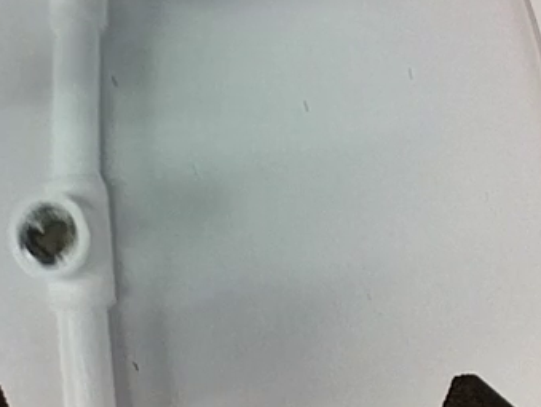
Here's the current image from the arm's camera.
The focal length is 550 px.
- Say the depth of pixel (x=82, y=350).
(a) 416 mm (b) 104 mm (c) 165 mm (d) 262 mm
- (d)
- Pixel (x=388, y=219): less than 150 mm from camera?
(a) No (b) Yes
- (a)
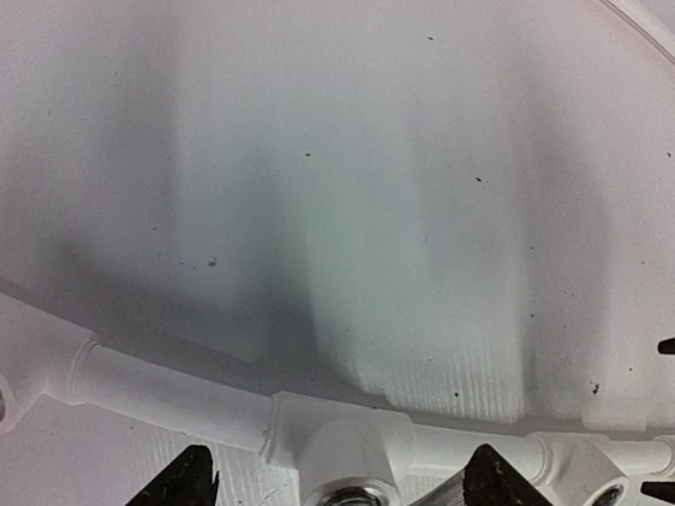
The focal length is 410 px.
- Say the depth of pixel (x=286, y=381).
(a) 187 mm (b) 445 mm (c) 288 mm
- (a)
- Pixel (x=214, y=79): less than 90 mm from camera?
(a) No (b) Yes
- (a)
